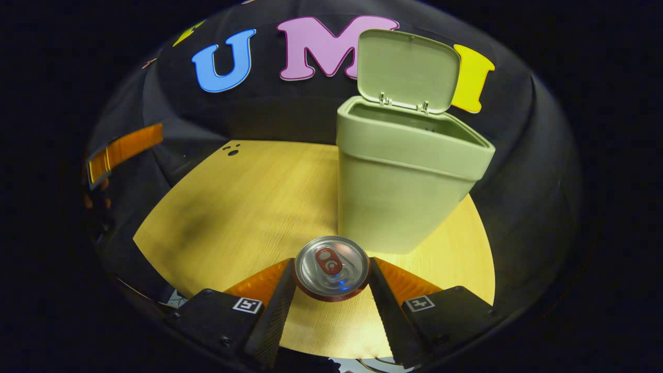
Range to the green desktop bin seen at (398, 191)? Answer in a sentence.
From the viewpoint of this photo, the green desktop bin seen at (398, 191) is 0.186 m away.
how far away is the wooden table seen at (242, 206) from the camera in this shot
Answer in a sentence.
Relative to the camera, the wooden table seen at (242, 206) sits at a depth of 0.407 m.
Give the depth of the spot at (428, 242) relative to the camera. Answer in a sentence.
Looking through the camera, the spot at (428, 242) is about 0.311 m away.
